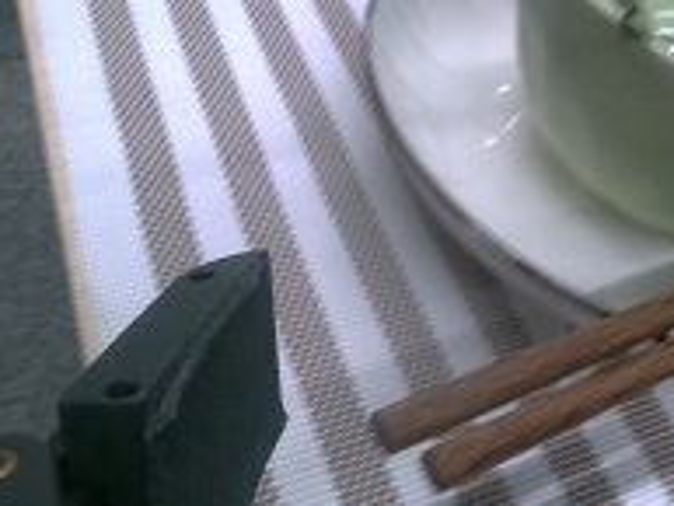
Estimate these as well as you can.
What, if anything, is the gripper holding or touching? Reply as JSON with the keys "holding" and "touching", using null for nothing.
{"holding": null, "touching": null}

How far off is the surface at 151,1 from whoever took this picture?
25 cm.

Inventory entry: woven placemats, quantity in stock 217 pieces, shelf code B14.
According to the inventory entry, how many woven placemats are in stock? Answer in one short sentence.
There are 217 pieces in stock.

what is distance of the surface at 640,47 to the camera
14 cm.

How far off is the white saucer at pixel 462,78 from whoever took this picture?
23 cm.

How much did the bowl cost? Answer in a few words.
Can't tell from the photo.

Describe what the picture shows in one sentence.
A dark gripper finger is in front of a striped brown and white woven mat set with a pale green bowl on a white plate and a pair of brown wooden sticks that look like chopsticks.

